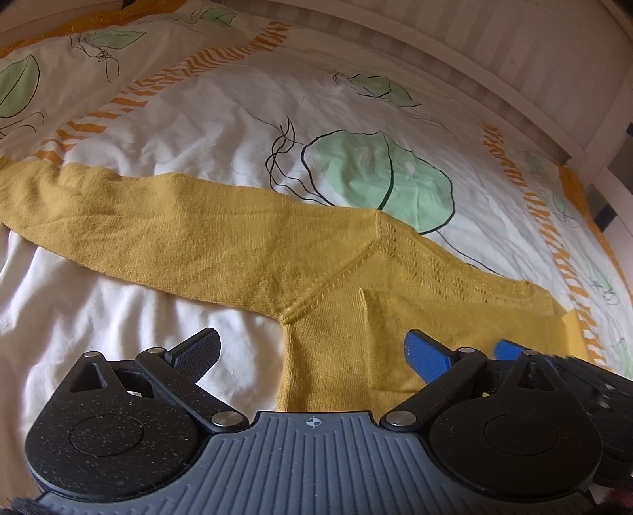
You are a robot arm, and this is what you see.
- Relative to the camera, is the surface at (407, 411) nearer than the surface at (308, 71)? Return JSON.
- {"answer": true}
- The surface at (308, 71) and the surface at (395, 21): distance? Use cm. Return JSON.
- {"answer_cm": 45.5}
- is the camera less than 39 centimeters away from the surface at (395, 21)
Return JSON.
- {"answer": false}
